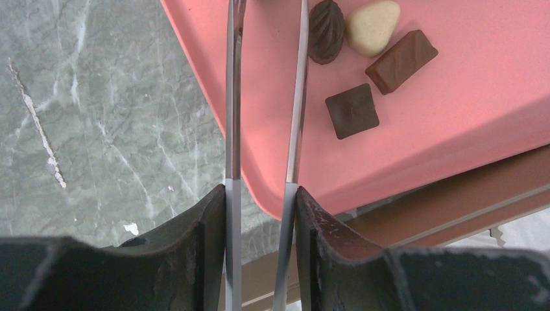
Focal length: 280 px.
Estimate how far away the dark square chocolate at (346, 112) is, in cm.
16.2
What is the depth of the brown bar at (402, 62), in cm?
17.3
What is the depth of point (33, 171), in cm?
23.0
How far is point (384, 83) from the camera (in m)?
0.168
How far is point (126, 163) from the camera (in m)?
0.218
